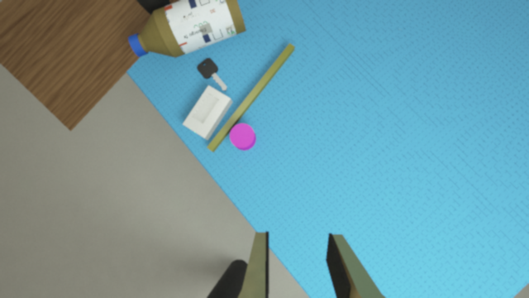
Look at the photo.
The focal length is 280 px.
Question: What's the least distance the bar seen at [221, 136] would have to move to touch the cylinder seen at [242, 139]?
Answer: 0.007 meters.

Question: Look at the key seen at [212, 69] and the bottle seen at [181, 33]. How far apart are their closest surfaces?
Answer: 0.016 meters.

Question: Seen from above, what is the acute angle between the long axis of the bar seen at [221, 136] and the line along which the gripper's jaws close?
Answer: 54°.

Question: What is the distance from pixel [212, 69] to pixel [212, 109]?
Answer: 0.070 meters.

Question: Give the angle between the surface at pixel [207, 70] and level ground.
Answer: 0°.

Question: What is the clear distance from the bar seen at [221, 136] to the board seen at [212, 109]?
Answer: 0.009 meters.

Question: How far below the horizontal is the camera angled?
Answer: 81°.

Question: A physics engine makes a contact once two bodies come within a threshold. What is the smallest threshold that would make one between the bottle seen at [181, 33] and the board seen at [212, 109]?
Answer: 0.056 meters.

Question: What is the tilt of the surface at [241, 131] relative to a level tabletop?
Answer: 0°.

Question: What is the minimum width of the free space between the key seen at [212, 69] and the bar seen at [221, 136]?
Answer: 0.035 meters.

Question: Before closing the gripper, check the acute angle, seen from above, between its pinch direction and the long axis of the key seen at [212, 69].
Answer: 49°.

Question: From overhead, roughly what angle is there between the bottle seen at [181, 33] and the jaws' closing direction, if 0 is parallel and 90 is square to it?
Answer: 22°.

